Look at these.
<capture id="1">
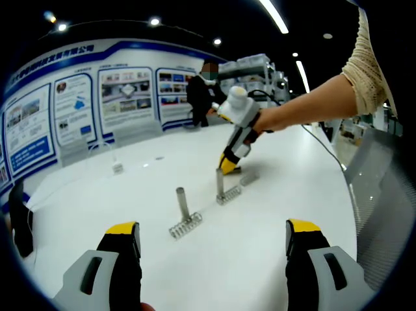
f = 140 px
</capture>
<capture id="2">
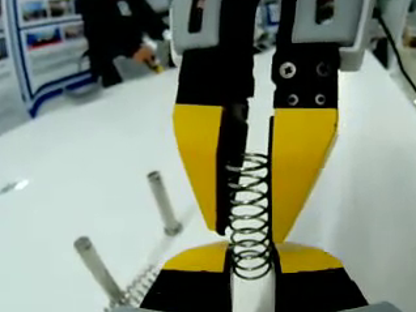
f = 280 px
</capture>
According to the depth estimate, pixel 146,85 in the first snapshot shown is 1.81m from the camera.
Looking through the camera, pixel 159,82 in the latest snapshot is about 1.04m away.
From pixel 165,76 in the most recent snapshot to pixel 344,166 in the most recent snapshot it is 1.01m.
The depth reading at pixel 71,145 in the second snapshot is 0.52m.
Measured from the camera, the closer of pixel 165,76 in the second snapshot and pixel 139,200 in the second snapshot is pixel 139,200 in the second snapshot.
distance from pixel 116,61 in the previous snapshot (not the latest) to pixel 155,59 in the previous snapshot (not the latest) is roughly 0.71m
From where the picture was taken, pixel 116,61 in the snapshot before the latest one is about 1.31m away.
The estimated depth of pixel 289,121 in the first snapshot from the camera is 0.24m.
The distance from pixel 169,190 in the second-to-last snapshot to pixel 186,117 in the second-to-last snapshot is 2.44m.
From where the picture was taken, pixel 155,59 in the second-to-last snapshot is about 1.77m away.
